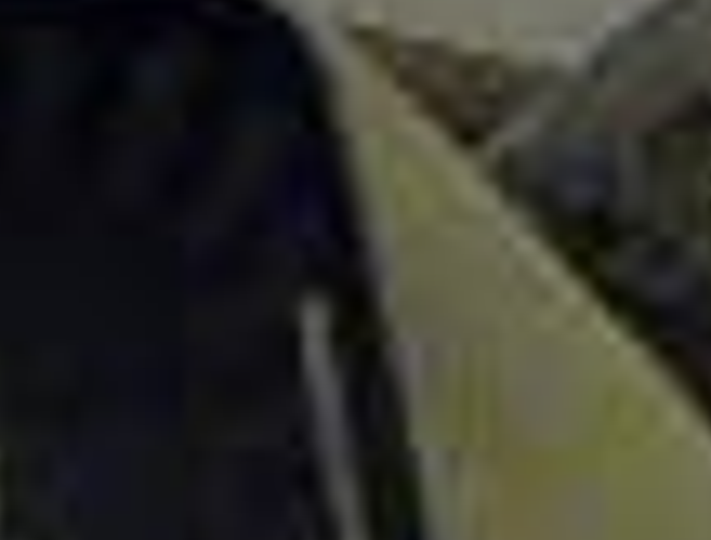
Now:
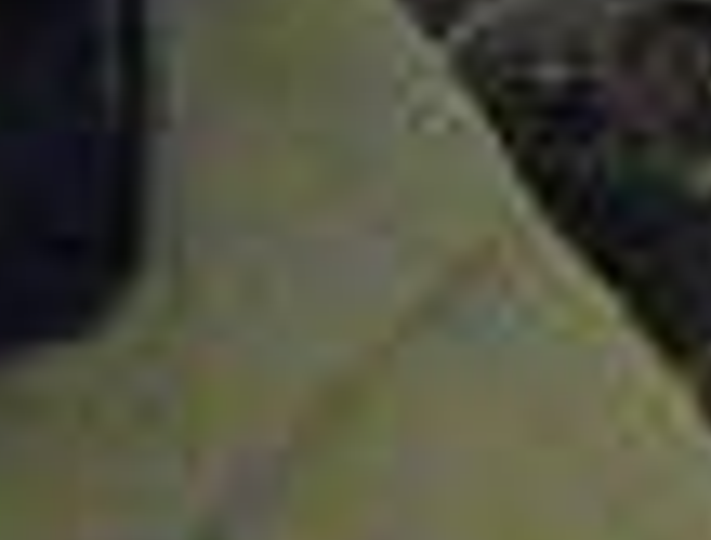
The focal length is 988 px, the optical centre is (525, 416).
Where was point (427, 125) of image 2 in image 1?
[648, 444]
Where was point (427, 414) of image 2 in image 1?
out of view
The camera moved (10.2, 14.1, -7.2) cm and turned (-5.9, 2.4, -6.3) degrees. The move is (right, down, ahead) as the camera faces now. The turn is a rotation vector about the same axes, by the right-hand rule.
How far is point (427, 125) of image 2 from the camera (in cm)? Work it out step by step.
In image 1: (648, 444)
Lens distortion: too large to triangulate
Depth ≈ 59.6 cm
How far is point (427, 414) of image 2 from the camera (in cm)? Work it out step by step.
In image 1: out of view, so can't triangulate
Depth ≈ 58.3 cm
